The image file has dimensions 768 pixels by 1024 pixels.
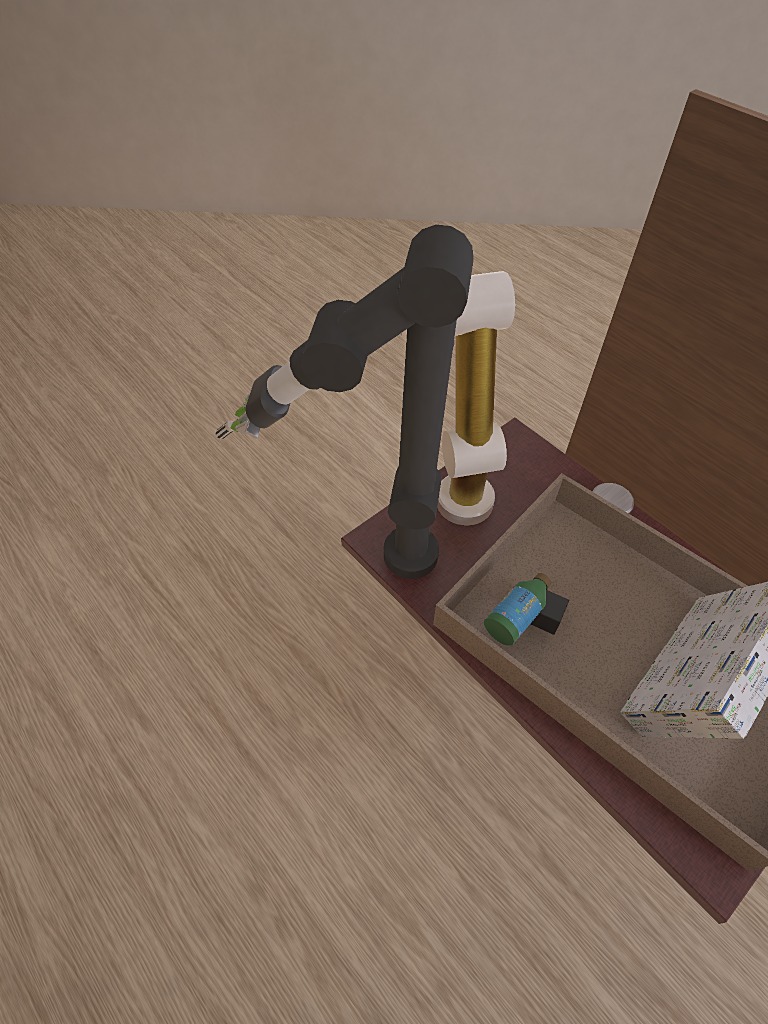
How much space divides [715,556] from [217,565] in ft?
4.744

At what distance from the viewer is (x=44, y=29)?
2.729m

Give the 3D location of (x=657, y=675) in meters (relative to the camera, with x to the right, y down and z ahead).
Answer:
(0.451, 0.270, 1.080)

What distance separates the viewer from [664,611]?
3.974ft

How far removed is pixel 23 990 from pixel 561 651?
1390 mm

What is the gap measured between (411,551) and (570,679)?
35.7cm

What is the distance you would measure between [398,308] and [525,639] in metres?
0.659

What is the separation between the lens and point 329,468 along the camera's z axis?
2.323 m

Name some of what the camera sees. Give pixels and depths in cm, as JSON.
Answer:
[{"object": "block", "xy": [551, 613], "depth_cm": 115.0}]

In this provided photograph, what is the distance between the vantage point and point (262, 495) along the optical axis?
225.0cm

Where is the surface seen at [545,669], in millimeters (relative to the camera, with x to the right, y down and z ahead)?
(282, 275, 1142)

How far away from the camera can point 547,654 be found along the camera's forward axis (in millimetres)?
1159

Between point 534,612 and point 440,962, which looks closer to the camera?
point 534,612

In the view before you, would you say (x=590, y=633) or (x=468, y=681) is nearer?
(x=590, y=633)

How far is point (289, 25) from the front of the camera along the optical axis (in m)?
2.663

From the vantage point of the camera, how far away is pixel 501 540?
1216 millimetres

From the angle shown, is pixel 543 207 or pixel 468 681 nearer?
pixel 468 681

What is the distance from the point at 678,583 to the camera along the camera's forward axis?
124.7 centimetres
